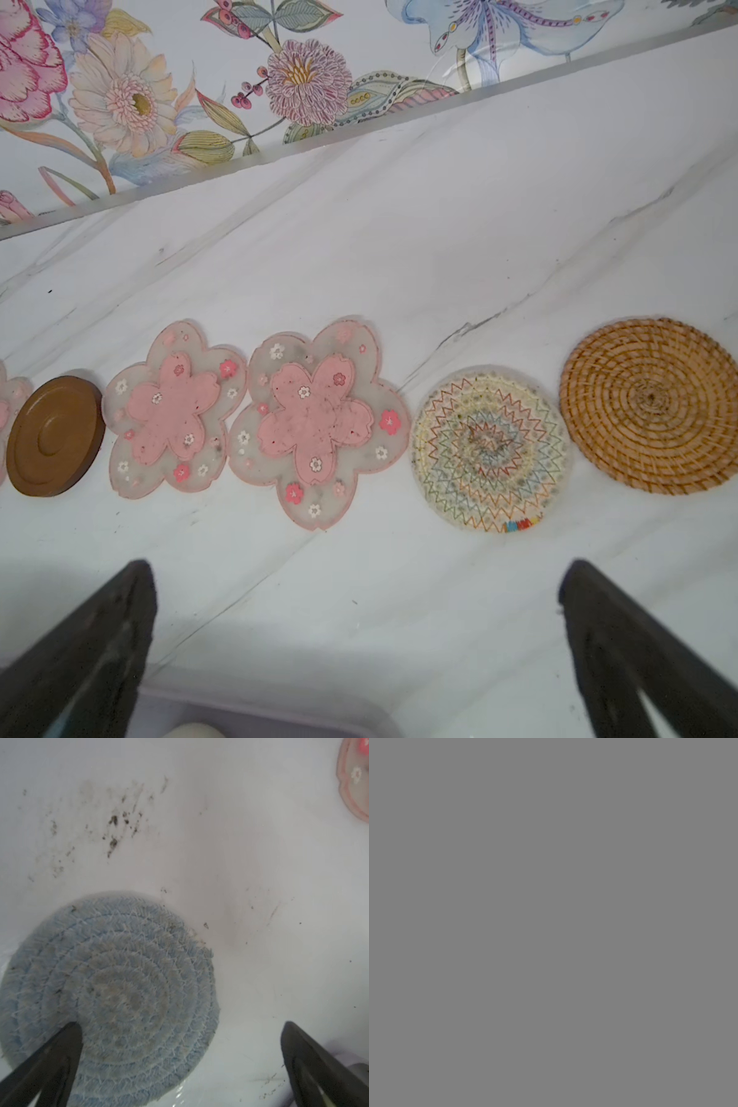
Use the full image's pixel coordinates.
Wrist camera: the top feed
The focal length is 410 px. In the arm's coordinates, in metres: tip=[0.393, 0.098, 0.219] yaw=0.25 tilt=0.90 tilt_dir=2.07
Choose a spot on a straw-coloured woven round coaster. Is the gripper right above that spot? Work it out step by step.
Straw-coloured woven round coaster: at (659, 407)
Going straight down, the gripper lands at: (441, 551)
Gap right in the image ~ 0.145 m
Gap up in the image ~ 0.078 m
Image right, in the arm's axes = (cos(yaw), sin(yaw)) = (cos(0.25), sin(0.25)) = (0.969, 0.247)
Image up, in the arm's axes = (-sin(yaw), cos(yaw)) = (-0.247, 0.969)
Move = gap right * image right + gap up * image up = 0.145 * (0.969, 0.247) + 0.078 * (-0.247, 0.969) = (0.121, 0.111) m
Goal = tip + move = (0.393, 0.098) + (0.121, 0.111) = (0.514, 0.209) m
Distance to move = sqrt(0.121**2 + 0.111**2) = 0.164 m
Lined up (within 0.02 m)? 0.164 >= 0.02, so no
